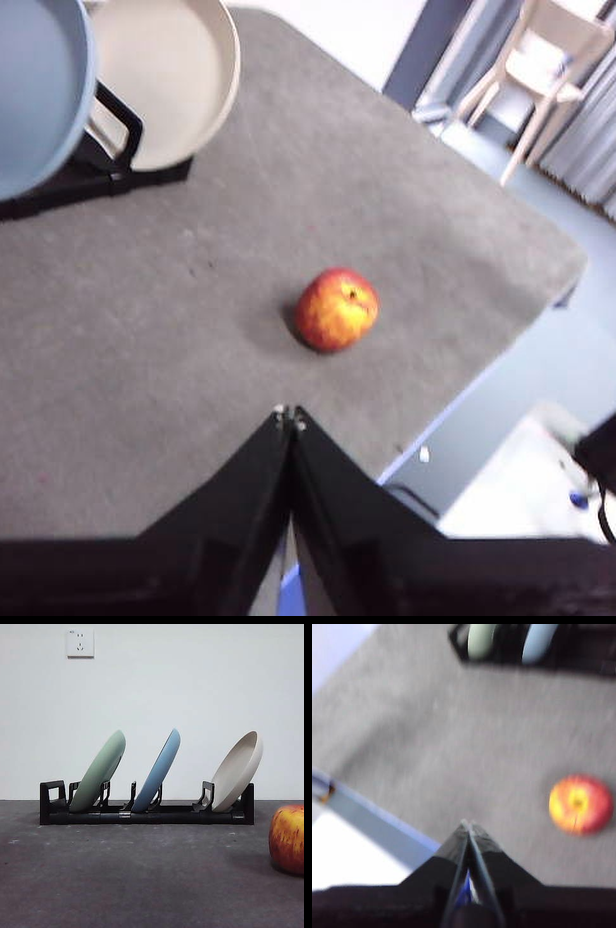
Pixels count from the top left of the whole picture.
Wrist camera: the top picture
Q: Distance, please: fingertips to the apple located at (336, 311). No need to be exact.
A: 0.38m.
